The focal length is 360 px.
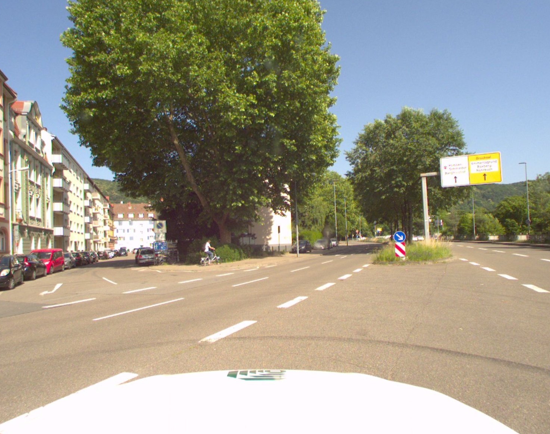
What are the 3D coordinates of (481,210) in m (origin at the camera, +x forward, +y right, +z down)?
(73.88, 40.04, -1.10)

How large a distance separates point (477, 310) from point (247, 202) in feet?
62.7

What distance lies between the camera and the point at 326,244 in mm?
49716

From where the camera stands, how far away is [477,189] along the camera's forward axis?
3360 centimetres

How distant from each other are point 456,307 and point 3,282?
54.2 feet

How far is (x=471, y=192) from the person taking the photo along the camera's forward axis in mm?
33924

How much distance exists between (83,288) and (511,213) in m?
61.7

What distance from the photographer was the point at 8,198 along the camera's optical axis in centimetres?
2655

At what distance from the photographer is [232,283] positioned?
13.6m

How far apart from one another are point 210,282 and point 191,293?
2.95m

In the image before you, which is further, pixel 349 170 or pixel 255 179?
pixel 349 170

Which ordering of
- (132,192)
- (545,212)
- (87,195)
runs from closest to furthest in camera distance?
(132,192)
(545,212)
(87,195)

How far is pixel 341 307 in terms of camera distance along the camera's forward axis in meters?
7.73

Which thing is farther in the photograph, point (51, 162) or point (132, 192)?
point (51, 162)

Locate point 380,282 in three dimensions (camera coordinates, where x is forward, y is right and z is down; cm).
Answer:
(1176, 331, 209)

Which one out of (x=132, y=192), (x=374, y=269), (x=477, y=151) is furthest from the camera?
(x=132, y=192)

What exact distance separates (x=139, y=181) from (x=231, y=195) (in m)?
10.00

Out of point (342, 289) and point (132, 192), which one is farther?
point (132, 192)

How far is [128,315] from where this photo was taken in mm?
7760

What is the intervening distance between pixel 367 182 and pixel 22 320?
31126 millimetres

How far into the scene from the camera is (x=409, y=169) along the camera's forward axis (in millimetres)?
30594

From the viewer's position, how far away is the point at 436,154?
31373mm

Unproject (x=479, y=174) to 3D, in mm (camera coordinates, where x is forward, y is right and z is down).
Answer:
(28246, 15088, -3039)
